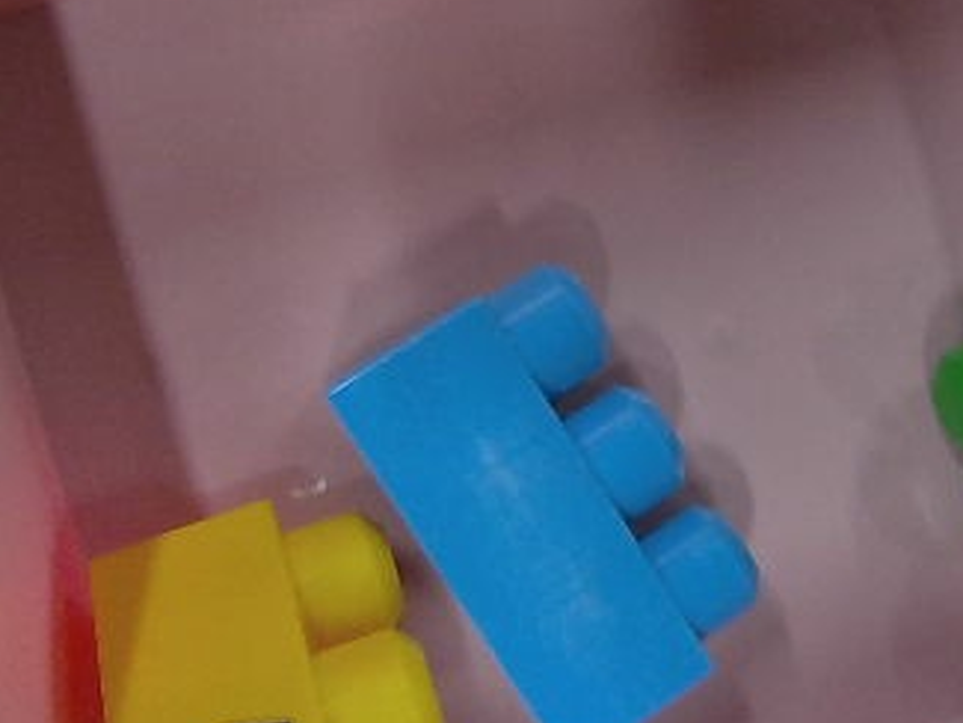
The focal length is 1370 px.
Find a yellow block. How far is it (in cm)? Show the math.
Position in the image: (235, 620)
Endpoints: (105, 694), (423, 663)
Apparent span = sqrt((423 - 105)**2 + (694 - 663)**2) = 320 px
Physical span ~ 6.3 cm
Distance = focal length * physical span / apparent span = 1370 * 6.3 / 320 = 27.0 cm
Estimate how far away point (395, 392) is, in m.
0.279
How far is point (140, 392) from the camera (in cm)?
30.0
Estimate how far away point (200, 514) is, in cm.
30.3
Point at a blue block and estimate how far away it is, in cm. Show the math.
Position in the image: (517, 496)
Endpoints: (440, 321), (680, 695)
Apparent span = sqrt((680 - 440)**2 + (695 - 321)**2) = 444 px
Physical span ~ 9.4 cm
Distance = focal length * physical span / apparent span = 1370 * 9.4 / 444 = 29.0 cm
